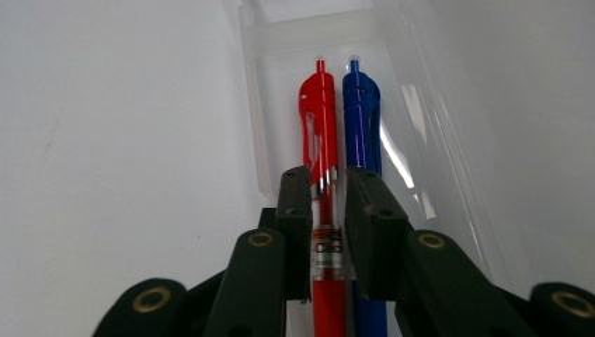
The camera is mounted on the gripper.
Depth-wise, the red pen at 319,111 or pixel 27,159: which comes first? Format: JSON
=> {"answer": "red pen at 319,111"}
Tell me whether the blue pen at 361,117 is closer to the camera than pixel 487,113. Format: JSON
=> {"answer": true}
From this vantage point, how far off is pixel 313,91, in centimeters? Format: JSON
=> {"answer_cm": 12}
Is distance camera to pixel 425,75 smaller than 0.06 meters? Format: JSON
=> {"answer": false}
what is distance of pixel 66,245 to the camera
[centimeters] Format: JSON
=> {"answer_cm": 13}
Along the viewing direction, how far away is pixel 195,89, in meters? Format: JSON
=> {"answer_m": 0.15}
